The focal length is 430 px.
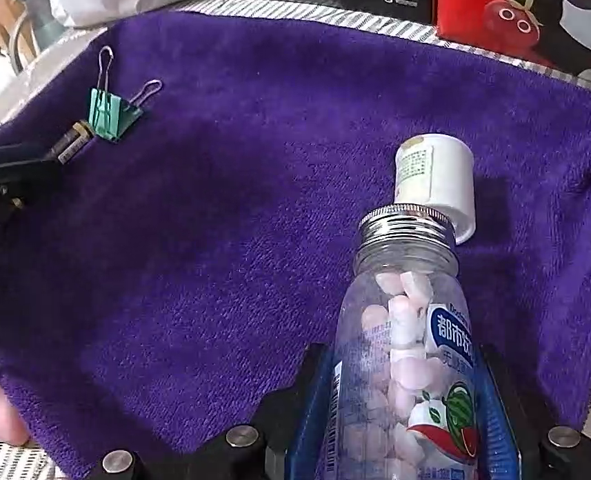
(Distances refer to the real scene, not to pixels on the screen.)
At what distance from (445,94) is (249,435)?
0.153m

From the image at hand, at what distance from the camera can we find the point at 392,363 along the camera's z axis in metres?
0.092

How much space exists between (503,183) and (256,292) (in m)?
0.106

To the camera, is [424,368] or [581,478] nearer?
[581,478]

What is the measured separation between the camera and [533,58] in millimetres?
191

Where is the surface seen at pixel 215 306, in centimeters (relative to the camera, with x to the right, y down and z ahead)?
(-3.1, 2.5, 15.9)

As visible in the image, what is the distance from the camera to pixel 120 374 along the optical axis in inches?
6.06

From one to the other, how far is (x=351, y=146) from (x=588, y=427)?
148 millimetres

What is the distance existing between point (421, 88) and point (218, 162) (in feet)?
0.326

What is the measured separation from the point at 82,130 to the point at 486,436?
0.267 metres

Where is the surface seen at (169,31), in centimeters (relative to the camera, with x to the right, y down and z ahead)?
(-8.9, -13.3, 24.8)

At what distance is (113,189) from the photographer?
0.212 m

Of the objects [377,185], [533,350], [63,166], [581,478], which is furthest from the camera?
[63,166]

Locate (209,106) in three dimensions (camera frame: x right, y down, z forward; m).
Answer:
(-0.050, -0.073, 0.227)

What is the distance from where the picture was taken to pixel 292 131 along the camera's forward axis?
7.83 inches

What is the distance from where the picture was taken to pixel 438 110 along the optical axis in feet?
0.562

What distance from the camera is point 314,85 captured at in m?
0.204

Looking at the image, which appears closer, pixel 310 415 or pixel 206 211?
pixel 310 415

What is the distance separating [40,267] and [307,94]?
167 mm

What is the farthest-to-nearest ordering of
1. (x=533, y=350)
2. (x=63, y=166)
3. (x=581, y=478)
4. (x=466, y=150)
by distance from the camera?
(x=63, y=166), (x=466, y=150), (x=533, y=350), (x=581, y=478)

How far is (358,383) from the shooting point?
0.309 feet

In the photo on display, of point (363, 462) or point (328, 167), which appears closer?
point (363, 462)

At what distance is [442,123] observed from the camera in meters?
0.172
